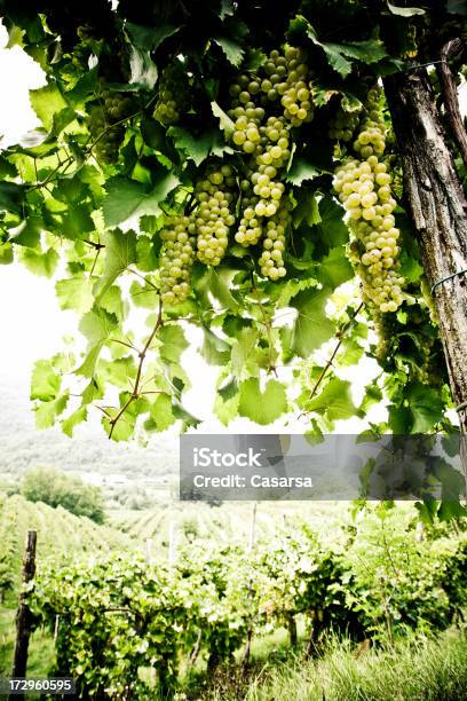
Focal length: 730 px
What depth does the camera see the grape at (373, 210) at?
(A) 77.7 cm (B) 128.8 cm (C) 28.2 cm (D) 46.8 cm
=> A
What depth does the camera see the grape leaf at (341, 49) at?
(A) 114.0 cm (B) 77.7 cm
=> B
What depth does the camera see the vine stem at (137, 372) at?
(A) 151.3 cm (B) 64.8 cm (C) 99.0 cm (D) 231.1 cm
=> C
What depth does the camera see pixel (227, 194) at?
(A) 154.3 cm (B) 81.2 cm
=> B
What depth does the camera see pixel (297, 258) at?
(A) 22.7 cm (B) 44.9 cm (C) 11.5 cm (D) 89.0 cm
=> D
What depth does the camera see pixel (53, 97) at?
(A) 91.2 cm (B) 62.0 cm
=> A
